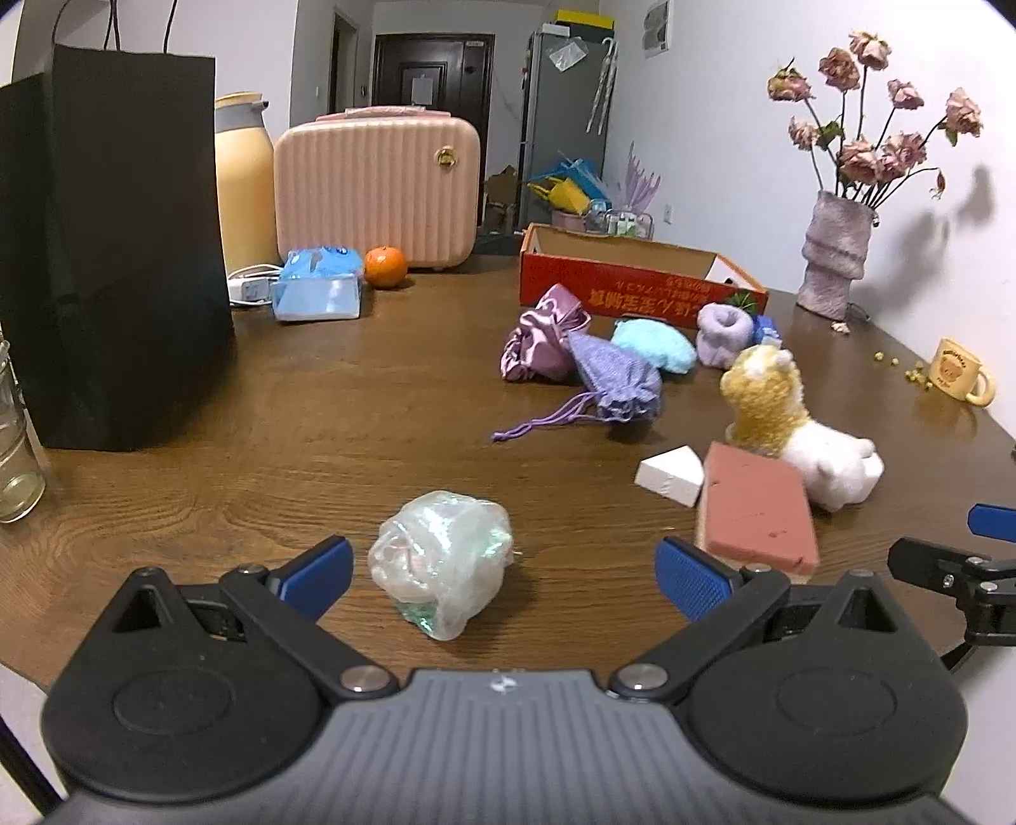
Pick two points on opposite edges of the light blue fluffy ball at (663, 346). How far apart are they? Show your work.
True span ≈ 8.6 cm
Opposite edges: (618, 322), (694, 363)
Span in the image = √((694 - 618)² + (363 - 322)²) = 86 px
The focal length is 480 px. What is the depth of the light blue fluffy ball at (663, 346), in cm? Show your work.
Depth = focal length × true span / span in the image = 480 × 8.6 / 86 = 48.0 cm
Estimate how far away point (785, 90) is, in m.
0.46
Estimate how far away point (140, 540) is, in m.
0.23
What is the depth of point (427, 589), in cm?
18.8
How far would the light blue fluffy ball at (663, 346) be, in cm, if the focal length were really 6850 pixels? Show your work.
Depth = focal length × true span / span in the image = 6850 × 8.6 / 86 = 685.0 cm
